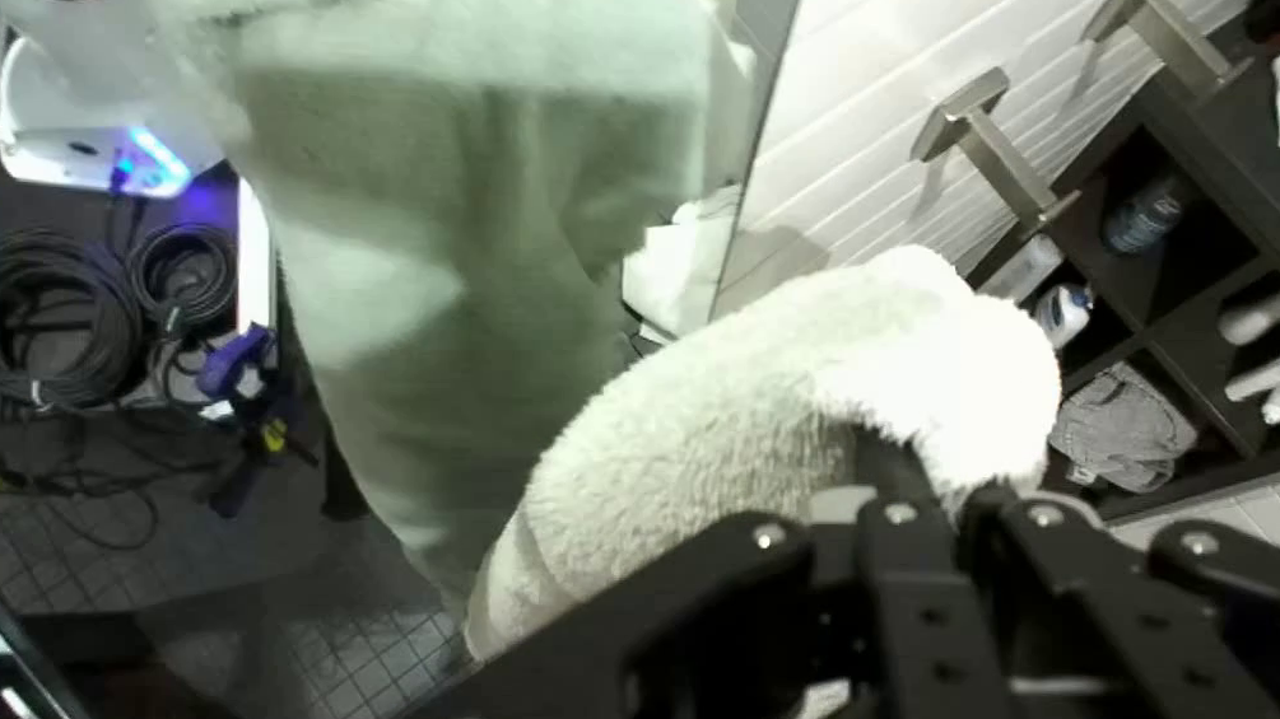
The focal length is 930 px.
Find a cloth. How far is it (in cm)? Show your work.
Location: (1121, 433)
Edge pixels: (1075, 393), (1172, 471)
Apparent size = sqrt((1172 - 1075)^2 + (471 - 393)^2) = 124 px
Real size: about 17.7 cm
Distance = focal length * real size / apparent size = 930 * 17.7 / 124 = 132.8 cm
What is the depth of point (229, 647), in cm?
152.8
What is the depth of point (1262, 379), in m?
1.124
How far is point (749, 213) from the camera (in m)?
0.440
